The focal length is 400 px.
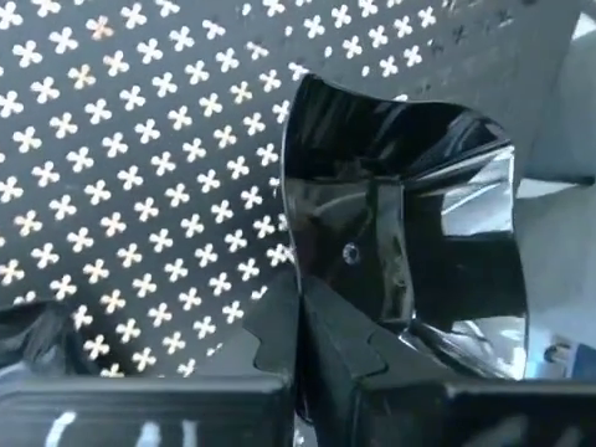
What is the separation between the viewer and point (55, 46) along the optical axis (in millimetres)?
116

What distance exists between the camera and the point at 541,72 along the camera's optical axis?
0.593 ft

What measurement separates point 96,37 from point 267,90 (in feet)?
0.19

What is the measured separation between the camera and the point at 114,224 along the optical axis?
0.416 ft

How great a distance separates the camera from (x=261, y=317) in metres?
0.08

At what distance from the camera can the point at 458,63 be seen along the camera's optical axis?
0.17 meters

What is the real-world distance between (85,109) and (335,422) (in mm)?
113

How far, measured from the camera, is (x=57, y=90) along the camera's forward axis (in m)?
0.12

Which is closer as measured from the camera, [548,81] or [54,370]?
[54,370]

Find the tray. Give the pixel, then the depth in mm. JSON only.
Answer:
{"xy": [51, 186], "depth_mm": 119}

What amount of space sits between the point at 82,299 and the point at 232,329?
0.05m

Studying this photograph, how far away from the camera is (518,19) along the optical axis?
0.17 m

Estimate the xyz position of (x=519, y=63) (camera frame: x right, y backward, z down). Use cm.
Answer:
(9.3, -17.6, -6.7)

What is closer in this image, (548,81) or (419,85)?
(419,85)

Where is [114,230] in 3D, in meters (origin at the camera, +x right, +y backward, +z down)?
(-0.060, -0.127, 0.002)

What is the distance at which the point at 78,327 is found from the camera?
0.12m

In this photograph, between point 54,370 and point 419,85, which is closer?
point 54,370

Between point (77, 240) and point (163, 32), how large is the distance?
7.2 centimetres
